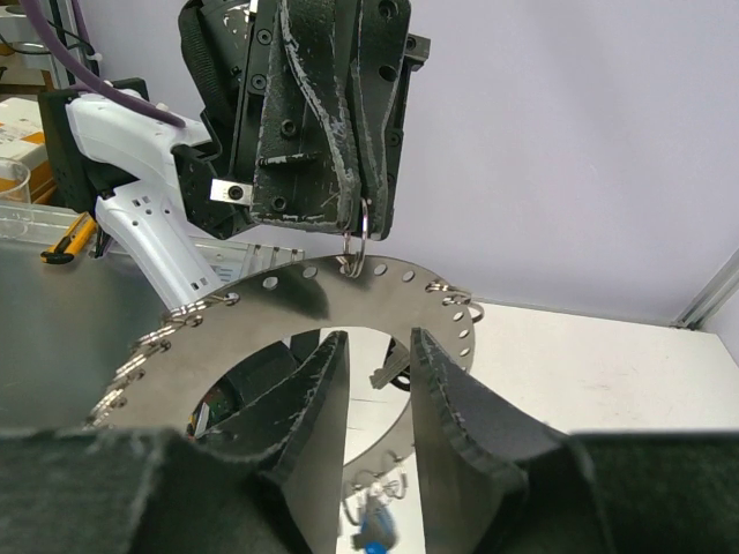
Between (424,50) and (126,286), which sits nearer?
(424,50)

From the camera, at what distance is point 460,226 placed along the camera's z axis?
789 millimetres

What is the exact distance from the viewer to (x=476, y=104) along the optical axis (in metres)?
0.658

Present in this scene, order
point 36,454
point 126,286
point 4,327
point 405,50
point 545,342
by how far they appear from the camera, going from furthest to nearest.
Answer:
point 545,342
point 126,286
point 4,327
point 405,50
point 36,454

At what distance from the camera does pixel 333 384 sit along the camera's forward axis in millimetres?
103

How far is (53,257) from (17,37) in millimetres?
286

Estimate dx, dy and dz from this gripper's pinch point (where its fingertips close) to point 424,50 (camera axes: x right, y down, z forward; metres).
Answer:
(0.022, -0.120, 0.071)

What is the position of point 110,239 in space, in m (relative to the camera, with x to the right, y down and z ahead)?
(-0.388, -0.056, 0.755)

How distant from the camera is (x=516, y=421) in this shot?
3.13 inches

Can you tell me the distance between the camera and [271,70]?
0.650 feet

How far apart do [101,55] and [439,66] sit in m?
0.423

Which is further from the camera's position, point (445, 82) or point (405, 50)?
point (445, 82)

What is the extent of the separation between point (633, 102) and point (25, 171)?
1116mm

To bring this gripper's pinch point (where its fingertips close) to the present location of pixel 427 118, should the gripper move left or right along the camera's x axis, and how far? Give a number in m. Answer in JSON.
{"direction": "right", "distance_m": 0.076}

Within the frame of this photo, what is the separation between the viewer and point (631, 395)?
726 millimetres

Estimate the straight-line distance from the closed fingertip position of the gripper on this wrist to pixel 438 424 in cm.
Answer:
6.7

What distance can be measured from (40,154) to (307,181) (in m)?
1.190

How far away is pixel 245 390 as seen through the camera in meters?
0.489

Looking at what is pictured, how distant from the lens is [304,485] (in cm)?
6.4

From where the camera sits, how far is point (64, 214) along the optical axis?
2.587 ft

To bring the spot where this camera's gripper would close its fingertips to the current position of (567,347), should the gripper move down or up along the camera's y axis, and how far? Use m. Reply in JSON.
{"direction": "down", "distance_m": 0.093}

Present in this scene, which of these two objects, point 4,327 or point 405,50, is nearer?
point 405,50

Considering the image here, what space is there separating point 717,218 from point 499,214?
34.9 cm

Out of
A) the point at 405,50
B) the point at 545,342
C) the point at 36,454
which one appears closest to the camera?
the point at 36,454

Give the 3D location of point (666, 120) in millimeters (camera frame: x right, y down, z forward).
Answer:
(406, -214, 665)

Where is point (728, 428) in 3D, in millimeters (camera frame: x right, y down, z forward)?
(529, 224, 711)

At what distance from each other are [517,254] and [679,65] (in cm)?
34.2
